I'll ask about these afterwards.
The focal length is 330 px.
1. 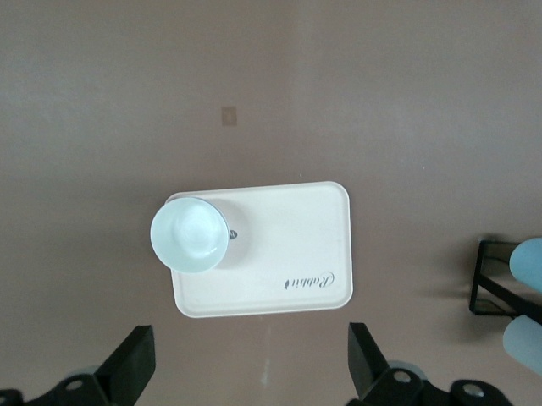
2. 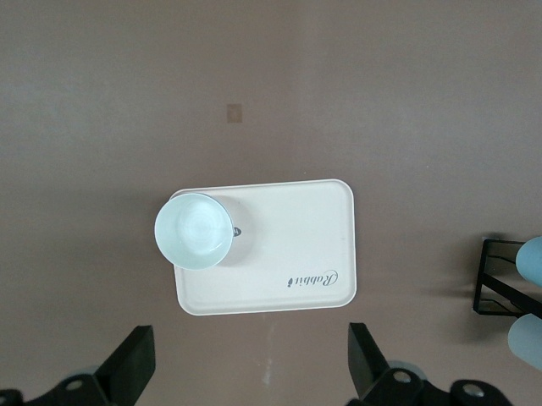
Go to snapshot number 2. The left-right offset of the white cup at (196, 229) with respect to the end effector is 4.7 in left.
